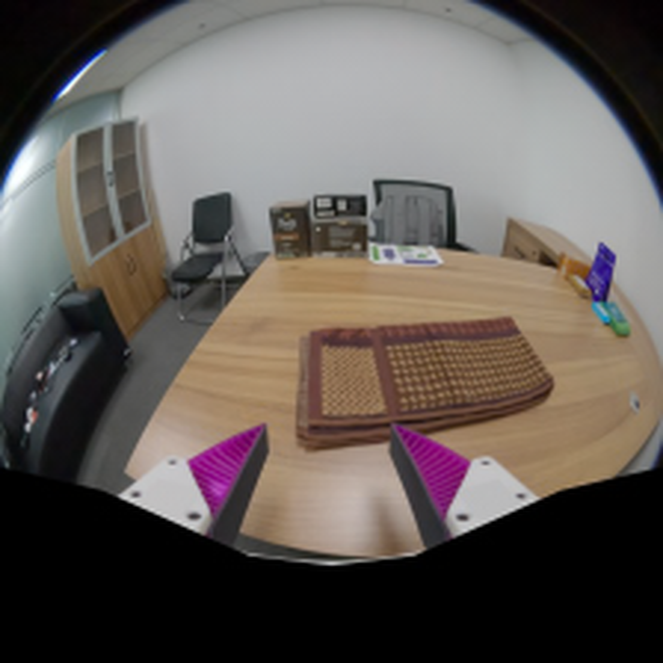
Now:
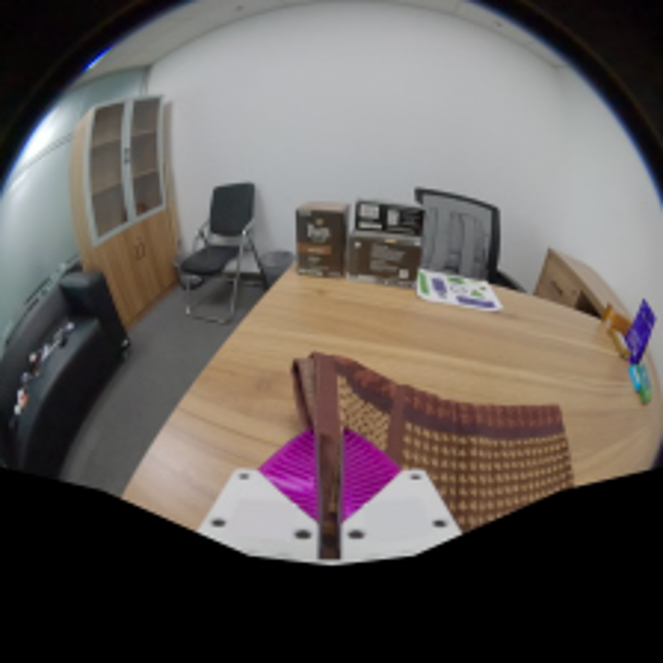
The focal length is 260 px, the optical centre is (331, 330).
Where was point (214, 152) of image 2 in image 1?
[191, 168]
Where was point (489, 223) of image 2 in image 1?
[444, 201]
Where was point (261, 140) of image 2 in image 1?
[233, 152]
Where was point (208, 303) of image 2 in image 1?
[200, 308]
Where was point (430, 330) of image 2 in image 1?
[378, 282]
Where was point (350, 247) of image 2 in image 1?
[313, 232]
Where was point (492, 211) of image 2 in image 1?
[446, 190]
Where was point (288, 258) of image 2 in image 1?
[269, 258]
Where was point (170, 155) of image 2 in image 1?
[149, 174]
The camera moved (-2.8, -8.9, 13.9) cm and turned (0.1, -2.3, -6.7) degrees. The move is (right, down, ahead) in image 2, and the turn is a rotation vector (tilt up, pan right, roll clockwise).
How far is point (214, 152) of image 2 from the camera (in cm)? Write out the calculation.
In image 1: (191, 168)
Lens distortion: too large to triangulate
Depth by eye ≈ 140.3 cm
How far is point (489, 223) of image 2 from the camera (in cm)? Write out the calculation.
In image 1: (444, 201)
Lens distortion: too large to triangulate
Depth by eye ≈ 92.0 cm
